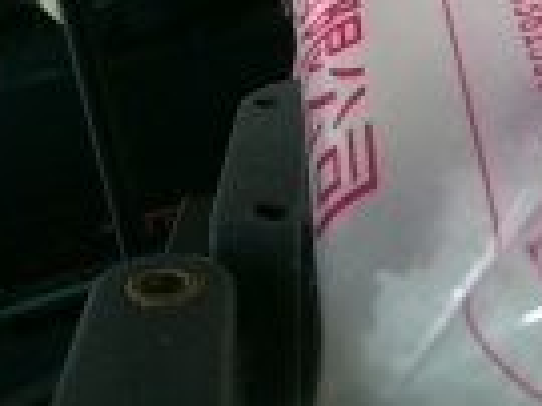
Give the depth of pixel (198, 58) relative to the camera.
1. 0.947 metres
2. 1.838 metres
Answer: 2
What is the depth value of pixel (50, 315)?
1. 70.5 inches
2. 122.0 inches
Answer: 1
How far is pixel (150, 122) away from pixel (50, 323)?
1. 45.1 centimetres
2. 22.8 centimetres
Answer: 1
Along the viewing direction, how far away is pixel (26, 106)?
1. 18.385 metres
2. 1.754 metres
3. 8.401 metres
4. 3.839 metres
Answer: 2
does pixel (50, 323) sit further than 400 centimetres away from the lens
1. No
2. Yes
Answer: 1
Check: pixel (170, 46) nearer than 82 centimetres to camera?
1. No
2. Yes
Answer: 1
